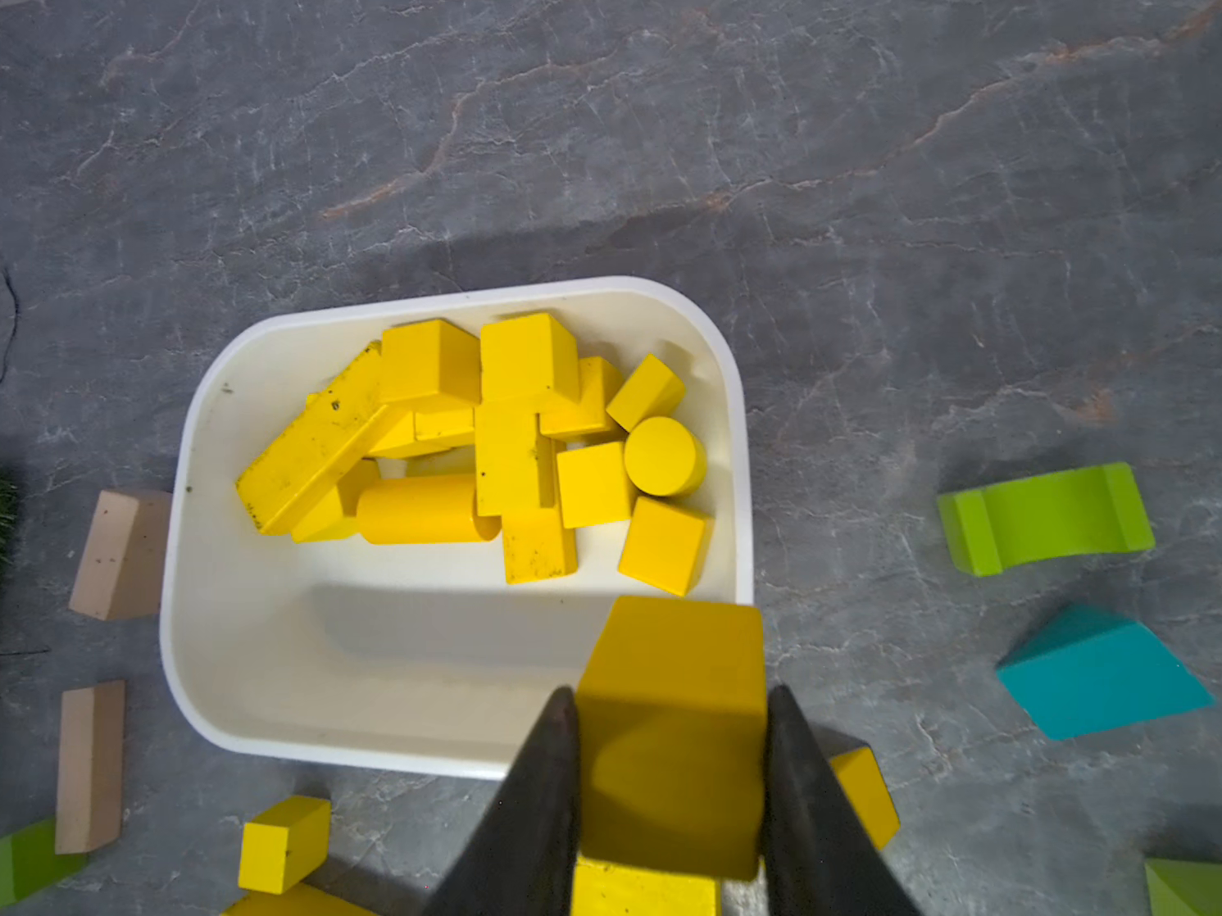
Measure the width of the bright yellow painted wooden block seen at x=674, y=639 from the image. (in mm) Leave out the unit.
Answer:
28
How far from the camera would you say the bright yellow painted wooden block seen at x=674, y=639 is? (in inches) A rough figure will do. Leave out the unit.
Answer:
4
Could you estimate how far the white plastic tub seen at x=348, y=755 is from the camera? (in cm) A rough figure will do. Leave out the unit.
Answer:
20
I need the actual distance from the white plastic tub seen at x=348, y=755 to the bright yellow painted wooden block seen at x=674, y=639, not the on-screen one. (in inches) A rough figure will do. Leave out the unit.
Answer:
7
